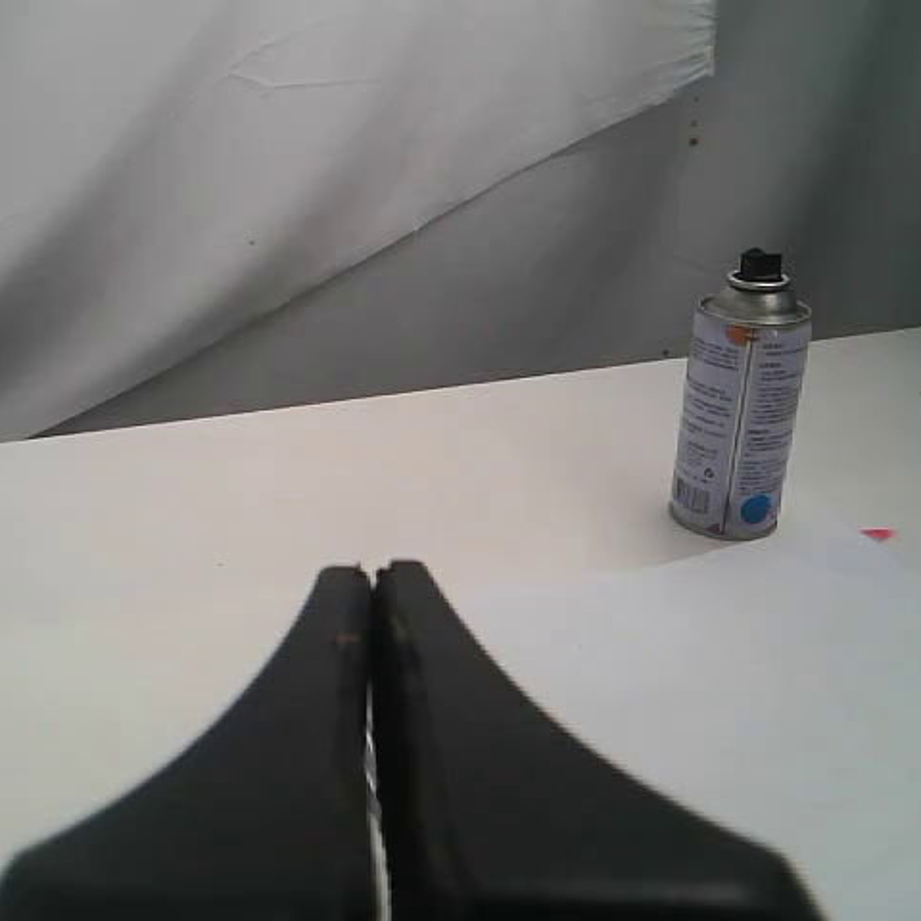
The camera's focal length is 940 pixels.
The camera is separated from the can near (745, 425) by 0.509 metres.
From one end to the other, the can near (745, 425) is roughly 0.164 metres.
